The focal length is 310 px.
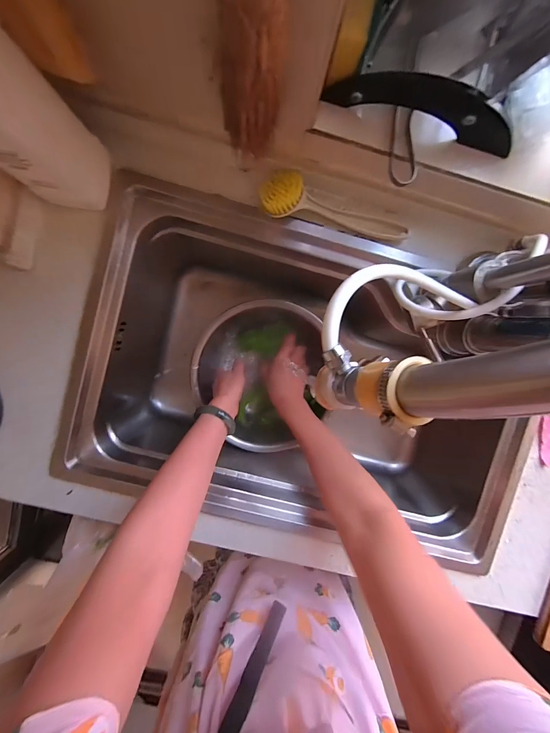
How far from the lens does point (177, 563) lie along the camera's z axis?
0.321 metres

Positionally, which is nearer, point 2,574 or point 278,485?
point 278,485

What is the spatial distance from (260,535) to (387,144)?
54.0 centimetres

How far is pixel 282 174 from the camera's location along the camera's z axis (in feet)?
1.313

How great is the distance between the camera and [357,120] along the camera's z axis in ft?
1.119

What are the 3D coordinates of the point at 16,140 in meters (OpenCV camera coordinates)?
(-0.234, -0.204, 0.270)

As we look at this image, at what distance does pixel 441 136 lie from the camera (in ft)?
1.235

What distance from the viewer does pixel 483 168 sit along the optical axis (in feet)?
1.212

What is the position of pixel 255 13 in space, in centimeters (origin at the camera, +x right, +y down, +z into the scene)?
(-1.3, -21.7, 18.6)

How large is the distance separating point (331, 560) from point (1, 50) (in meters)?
0.654

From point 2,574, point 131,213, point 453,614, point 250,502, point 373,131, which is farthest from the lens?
point 2,574

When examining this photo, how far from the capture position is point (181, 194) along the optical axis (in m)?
0.427

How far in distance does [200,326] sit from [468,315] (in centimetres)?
49.5

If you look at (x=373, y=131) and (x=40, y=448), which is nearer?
(x=373, y=131)

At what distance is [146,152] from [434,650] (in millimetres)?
635

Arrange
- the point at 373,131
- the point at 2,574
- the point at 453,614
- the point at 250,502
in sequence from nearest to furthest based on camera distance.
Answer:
1. the point at 453,614
2. the point at 373,131
3. the point at 250,502
4. the point at 2,574

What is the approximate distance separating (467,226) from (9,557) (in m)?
1.621

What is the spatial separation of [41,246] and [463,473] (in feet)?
2.538

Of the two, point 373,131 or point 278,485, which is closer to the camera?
point 373,131

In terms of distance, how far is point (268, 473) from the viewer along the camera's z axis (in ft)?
1.941

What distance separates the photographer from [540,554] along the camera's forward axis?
1.638ft

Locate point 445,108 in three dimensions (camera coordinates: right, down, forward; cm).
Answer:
(17.0, -25.9, 31.0)

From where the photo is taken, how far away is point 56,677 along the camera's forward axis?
0.217 metres
